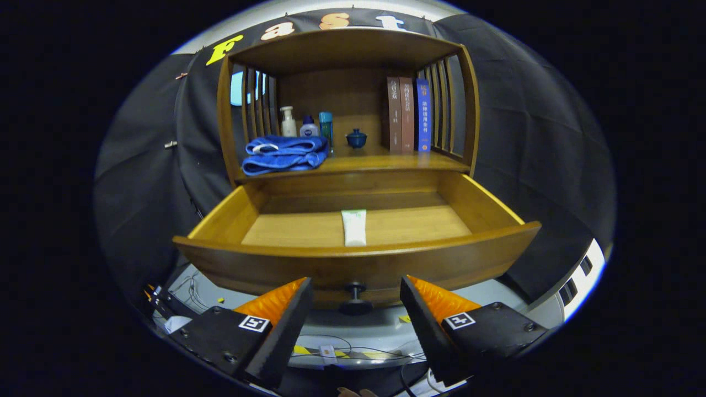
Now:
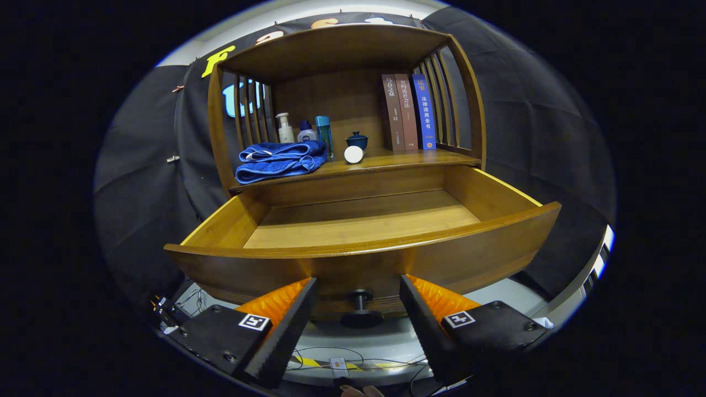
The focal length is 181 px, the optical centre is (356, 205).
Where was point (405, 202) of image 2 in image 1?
[397, 199]
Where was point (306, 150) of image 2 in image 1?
[312, 146]
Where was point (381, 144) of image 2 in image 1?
[378, 141]
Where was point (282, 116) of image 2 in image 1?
[287, 109]
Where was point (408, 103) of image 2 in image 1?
[409, 107]
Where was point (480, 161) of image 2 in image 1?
[470, 169]
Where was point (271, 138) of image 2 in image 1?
[274, 129]
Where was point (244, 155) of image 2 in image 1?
[250, 148]
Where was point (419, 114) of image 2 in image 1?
[418, 118]
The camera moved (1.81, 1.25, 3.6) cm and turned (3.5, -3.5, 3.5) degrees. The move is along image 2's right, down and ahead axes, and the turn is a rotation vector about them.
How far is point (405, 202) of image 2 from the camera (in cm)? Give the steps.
In image 1: (397, 199)
Lens distortion: small
Without the rotation = (397, 199) rotated by (-3.5, 3.5, -3.5) degrees = (409, 207)
Shift in y = 207 - 202 = 5 px, too small to triangulate
Estimated depth ~ 41.8 cm
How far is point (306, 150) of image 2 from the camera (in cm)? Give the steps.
In image 1: (312, 146)
Lens distortion: too large to triangulate
Estimated depth ~ 34.3 cm
